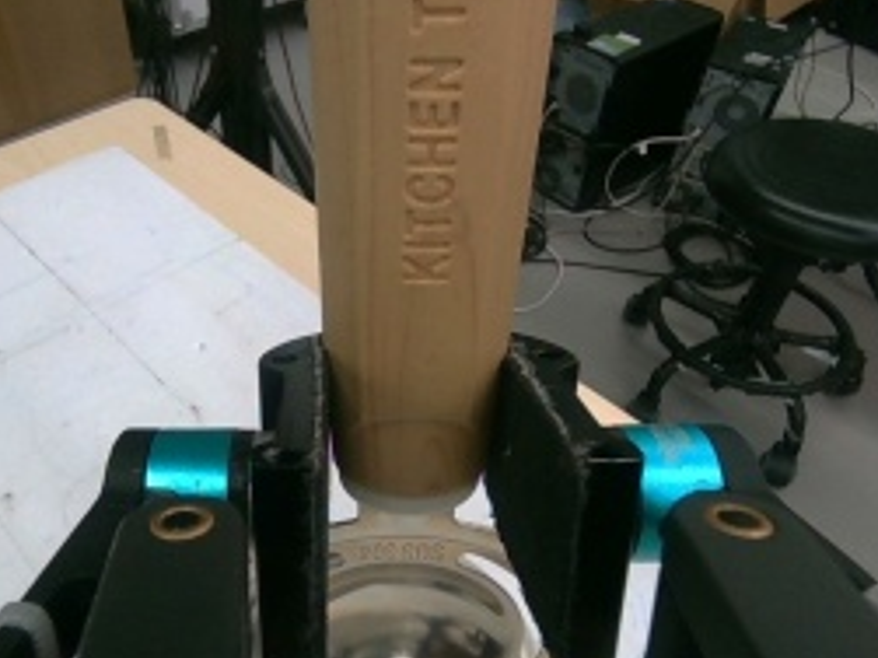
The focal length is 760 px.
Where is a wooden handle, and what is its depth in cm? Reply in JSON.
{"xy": [432, 19], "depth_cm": 7.7}
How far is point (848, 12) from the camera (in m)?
2.399
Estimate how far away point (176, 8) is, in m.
1.932
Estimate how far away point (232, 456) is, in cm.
8.2
